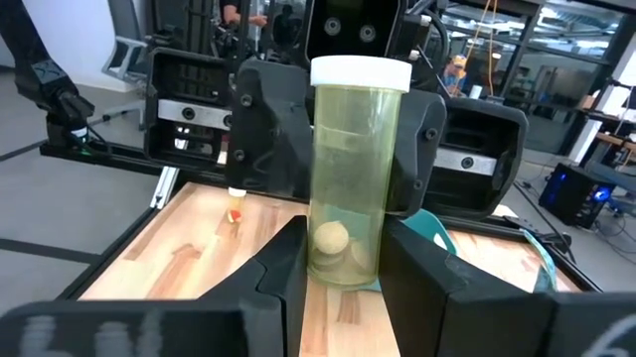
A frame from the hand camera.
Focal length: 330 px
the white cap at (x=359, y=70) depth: 78 mm
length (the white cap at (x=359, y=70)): 26 mm
